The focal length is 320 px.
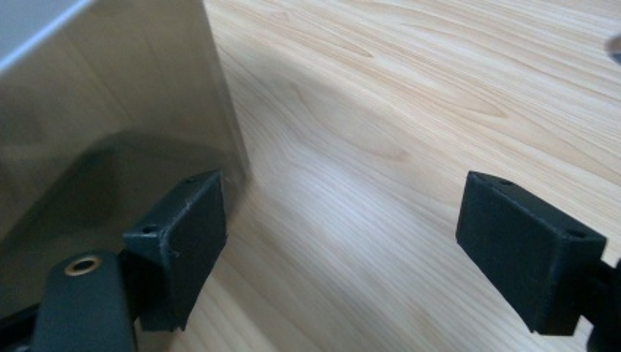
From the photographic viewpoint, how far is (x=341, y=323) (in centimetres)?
13.4

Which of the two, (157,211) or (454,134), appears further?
(454,134)

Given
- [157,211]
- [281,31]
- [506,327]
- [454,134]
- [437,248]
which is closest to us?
[157,211]

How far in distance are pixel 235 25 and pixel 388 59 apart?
0.467ft

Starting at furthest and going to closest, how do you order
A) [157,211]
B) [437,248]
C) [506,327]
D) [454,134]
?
[454,134], [437,248], [506,327], [157,211]

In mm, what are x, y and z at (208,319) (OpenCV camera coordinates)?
(-45, 64, 142)

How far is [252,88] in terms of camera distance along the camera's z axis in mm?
228

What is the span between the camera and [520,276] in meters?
0.075

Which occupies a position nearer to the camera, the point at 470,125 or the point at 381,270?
the point at 381,270

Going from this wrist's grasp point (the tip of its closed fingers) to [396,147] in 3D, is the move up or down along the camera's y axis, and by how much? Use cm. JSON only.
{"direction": "up", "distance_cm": 2.3}

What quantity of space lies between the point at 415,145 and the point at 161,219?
0.483ft

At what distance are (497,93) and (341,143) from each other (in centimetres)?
10.3

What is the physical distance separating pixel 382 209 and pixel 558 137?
0.106 meters

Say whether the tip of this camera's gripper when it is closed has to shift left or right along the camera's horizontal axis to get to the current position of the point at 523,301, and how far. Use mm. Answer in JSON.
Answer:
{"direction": "right", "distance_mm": 41}

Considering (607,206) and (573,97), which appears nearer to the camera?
(607,206)

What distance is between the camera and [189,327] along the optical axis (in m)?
0.141

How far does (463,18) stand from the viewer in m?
0.245

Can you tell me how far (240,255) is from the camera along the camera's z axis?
15.7cm

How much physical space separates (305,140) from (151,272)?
13.8 cm

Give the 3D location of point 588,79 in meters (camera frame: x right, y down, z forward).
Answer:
(0.170, -0.058, 0.193)

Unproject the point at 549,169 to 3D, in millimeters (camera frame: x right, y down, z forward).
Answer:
(123, -3, 162)

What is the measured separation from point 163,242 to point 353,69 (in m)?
0.194

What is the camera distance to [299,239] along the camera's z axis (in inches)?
6.22

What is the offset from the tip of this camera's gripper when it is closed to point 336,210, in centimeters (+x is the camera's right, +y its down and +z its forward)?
(0.5, 1.1, 5.2)

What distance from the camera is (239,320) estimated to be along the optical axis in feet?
0.459

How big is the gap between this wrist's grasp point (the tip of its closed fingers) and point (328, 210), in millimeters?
54

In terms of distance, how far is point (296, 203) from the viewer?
0.170 meters
